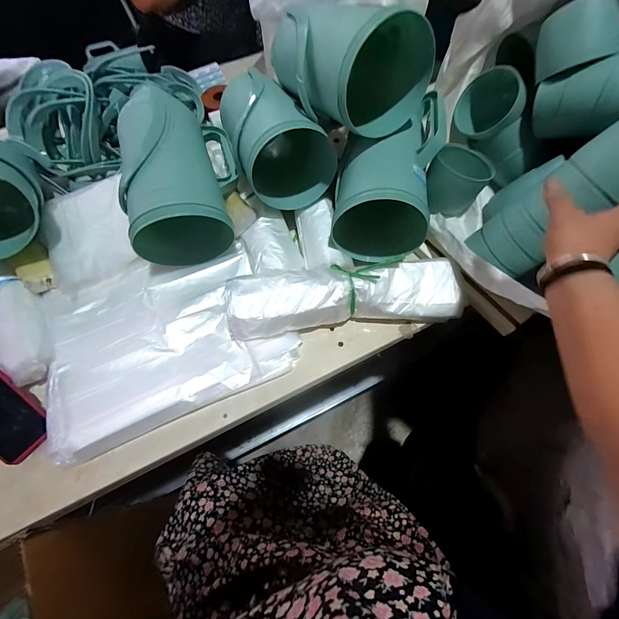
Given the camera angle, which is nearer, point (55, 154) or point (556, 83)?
point (556, 83)

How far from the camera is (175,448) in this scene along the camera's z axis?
0.50 m

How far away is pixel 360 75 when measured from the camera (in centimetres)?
54.4

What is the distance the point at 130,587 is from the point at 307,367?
1.477ft

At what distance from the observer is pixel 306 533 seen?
52.0 cm

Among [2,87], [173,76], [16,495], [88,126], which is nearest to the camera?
[16,495]

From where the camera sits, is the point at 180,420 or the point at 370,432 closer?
the point at 180,420

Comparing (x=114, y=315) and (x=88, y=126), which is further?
(x=88, y=126)

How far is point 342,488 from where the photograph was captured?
637 mm

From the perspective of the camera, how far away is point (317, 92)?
0.51 m

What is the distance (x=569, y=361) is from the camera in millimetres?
309

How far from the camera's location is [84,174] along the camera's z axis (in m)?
0.73

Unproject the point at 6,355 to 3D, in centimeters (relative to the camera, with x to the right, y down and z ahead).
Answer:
(-48.9, 7.5, 50.7)

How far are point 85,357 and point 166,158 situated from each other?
36.2 cm

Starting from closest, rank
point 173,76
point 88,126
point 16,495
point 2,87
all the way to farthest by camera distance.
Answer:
point 16,495 → point 88,126 → point 173,76 → point 2,87

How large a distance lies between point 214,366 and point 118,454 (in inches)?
7.72

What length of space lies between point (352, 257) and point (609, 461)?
43.2 cm

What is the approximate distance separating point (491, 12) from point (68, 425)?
94.3 cm

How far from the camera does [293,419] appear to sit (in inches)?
37.46

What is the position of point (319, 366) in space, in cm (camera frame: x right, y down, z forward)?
(1.8, 9.9, 54.5)

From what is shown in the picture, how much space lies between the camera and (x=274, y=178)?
67.5 centimetres

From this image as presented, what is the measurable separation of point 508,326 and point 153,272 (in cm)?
64.9

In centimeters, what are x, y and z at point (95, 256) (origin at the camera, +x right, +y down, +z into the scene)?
(-41.4, -10.3, 60.6)
